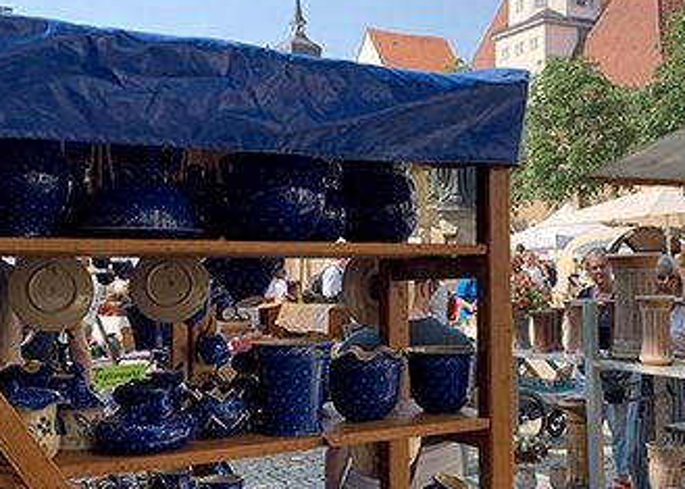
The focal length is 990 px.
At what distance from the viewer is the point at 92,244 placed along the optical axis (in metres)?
2.10

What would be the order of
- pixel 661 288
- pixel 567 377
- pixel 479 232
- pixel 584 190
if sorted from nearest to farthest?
pixel 479 232 → pixel 661 288 → pixel 567 377 → pixel 584 190

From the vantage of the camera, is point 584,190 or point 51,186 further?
point 584,190

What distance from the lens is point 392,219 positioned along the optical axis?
259 centimetres

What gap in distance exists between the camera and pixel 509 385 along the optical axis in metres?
2.50

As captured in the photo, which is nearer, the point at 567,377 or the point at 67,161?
the point at 67,161

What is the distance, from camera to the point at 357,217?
8.51ft

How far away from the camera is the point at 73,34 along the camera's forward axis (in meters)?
1.97

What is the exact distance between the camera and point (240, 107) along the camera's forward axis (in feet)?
7.00

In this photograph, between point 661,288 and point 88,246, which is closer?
point 88,246

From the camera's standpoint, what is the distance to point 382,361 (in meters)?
2.52

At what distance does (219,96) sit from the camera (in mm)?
2114

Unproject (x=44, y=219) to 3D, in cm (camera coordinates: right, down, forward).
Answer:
(-63, -5, 215)

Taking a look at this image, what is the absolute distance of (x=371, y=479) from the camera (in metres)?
3.34

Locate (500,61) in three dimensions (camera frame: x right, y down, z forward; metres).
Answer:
(8.59, -9.95, 52.97)

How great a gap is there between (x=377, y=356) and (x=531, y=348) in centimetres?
230

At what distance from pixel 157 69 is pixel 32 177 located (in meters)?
0.35

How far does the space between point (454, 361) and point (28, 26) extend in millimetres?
1321

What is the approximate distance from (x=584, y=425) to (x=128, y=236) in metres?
2.70

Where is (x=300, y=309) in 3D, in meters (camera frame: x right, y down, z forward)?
(-0.49, 0.78, 12.08)

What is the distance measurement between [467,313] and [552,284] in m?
2.47

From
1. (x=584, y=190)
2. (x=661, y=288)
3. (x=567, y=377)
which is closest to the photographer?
(x=661, y=288)

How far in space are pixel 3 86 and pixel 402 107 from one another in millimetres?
865
